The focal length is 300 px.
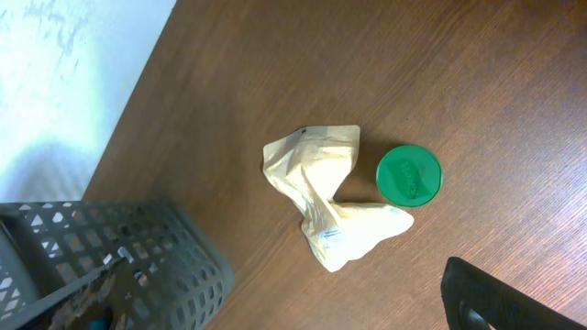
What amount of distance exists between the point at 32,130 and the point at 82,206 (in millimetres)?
233

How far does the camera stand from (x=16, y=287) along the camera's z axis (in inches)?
10.29

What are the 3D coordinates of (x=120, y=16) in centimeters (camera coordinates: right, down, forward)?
(-28.0, -24.2, 48.5)

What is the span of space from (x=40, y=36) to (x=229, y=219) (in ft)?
1.275

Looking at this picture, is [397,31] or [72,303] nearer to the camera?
[72,303]

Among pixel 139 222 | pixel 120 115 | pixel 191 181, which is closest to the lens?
pixel 139 222

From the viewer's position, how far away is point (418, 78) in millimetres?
378

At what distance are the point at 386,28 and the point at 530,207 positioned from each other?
0.277 metres

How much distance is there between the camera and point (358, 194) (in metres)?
0.415

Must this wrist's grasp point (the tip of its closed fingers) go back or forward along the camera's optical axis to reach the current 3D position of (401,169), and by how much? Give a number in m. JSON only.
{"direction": "forward", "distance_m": 0.218}

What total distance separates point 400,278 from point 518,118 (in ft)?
0.794

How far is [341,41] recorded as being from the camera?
416 mm

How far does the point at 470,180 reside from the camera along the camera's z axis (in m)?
0.359

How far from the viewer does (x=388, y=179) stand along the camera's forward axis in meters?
0.317

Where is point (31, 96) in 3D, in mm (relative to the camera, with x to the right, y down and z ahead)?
(-412, -107, 468)

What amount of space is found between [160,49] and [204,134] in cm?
19.0

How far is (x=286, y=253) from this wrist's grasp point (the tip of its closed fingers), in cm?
38.3

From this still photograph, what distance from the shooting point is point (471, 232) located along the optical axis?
36.1 cm

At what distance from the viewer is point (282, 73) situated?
45.4 centimetres

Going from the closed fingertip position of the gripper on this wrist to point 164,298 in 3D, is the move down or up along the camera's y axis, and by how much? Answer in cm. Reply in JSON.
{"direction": "down", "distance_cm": 12.7}

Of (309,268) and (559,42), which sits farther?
(309,268)

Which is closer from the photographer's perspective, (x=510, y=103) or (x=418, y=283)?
(x=510, y=103)

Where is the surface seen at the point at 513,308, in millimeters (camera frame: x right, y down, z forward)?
(49, 32, 65)

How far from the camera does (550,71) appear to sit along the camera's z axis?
1.063 ft

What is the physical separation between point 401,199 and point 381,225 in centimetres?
6.4

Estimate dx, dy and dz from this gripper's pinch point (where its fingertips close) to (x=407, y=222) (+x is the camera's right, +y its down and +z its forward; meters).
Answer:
(0.143, 0.037, 0.268)

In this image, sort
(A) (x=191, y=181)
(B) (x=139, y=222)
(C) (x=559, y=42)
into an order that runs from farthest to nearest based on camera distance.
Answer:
(A) (x=191, y=181) > (B) (x=139, y=222) > (C) (x=559, y=42)
